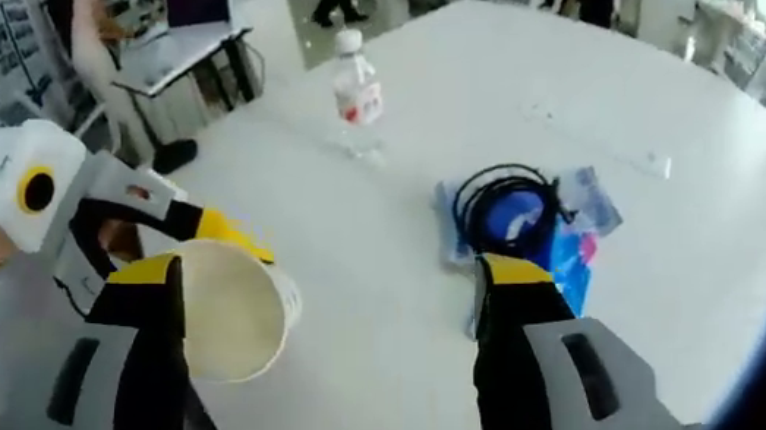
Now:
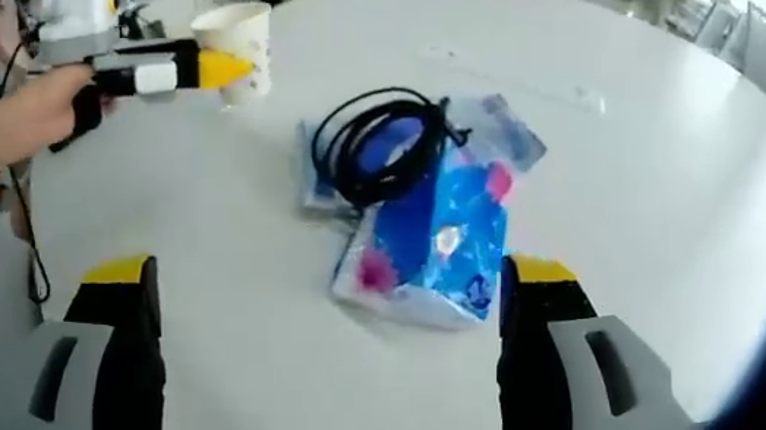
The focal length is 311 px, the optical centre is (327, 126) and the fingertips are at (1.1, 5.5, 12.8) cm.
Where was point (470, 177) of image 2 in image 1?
[569, 244]
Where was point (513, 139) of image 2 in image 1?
[599, 210]
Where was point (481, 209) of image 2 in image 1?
[574, 269]
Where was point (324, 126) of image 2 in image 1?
[461, 192]
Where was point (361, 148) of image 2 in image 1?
[488, 212]
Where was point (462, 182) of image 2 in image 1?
[564, 248]
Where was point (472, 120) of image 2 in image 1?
[569, 191]
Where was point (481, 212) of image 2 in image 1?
[574, 272]
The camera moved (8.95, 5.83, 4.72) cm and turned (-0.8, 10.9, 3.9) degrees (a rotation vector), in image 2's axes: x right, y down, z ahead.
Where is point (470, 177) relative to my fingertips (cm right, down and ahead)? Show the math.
Same point in image 1: (569, 244)
Lens distortion: too large to triangulate
Depth by eye ≈ 21.4 cm
Right of the camera ≈ 10.8 cm
Down from the camera ≈ 3.9 cm
From the fingertips = (right, down, depth) − fingertips = (10.8, 3.9, 21.4) − (1.1, 5.5, 12.8) = (9.7, -1.6, 8.6) cm
Between the fingers? no
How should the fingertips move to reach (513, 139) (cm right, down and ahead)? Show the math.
Same point in image 1: (599, 210)
Lens distortion: too large to triangulate
Depth by eye ≈ 24.3 cm
Right of the camera ≈ 16.7 cm
Down from the camera ≈ 1.2 cm
From the fingertips = (right, down, depth) − fingertips = (16.7, 1.2, 24.3) − (1.1, 5.5, 12.8) = (15.6, -4.3, 11.5) cm
Between the fingers? no
